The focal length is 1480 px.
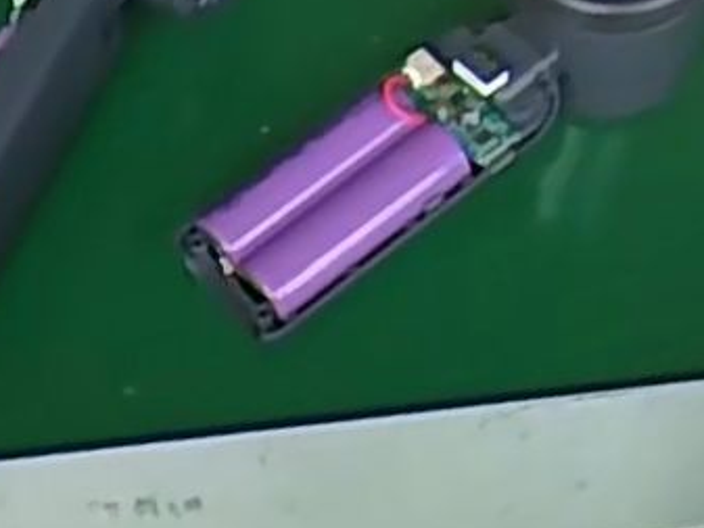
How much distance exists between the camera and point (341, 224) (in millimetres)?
386

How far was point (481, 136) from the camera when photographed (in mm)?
395

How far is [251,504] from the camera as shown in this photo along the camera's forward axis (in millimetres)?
358

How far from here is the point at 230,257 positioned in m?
0.380

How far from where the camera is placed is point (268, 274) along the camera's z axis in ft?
1.237

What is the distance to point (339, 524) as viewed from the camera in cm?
35.6

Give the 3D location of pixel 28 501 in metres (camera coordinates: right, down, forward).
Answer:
(-0.079, 0.058, 0.359)

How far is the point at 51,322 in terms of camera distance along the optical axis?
686 mm

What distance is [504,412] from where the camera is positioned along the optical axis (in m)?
0.371

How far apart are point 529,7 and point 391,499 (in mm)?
137

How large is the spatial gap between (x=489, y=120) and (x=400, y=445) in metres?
0.092

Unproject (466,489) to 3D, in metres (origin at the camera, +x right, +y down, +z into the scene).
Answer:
(0.028, 0.054, 0.360)

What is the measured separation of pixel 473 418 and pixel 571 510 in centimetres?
3.2

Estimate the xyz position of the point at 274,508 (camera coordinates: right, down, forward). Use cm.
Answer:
(-1.9, 5.9, 35.8)

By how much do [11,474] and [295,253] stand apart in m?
0.090

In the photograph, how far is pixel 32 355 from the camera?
684 mm
